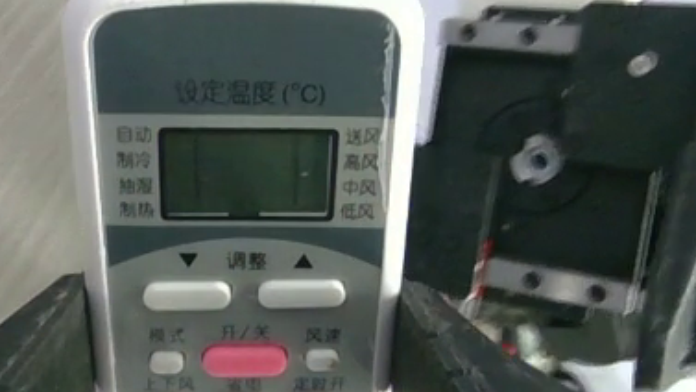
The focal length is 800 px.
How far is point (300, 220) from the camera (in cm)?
12.7
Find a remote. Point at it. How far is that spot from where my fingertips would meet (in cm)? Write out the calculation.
Where the fingertips would meet: at (233, 285), depth ≈ 14.9 cm
Remote: at (242, 56), depth ≈ 11.6 cm
Forward = object depth − fingertip depth = 11.6 − 14.9 = -3.3 cm
Right of the fingertips ≈ 0.2 cm
Down from the fingertips ≈ -3.7 cm
Total distance = √(forward² + right² + down²) = √((-3.3)² + 0.2² + (-3.7)²) = 5.0 cm
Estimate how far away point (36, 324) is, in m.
0.112
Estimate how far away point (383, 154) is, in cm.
12.3
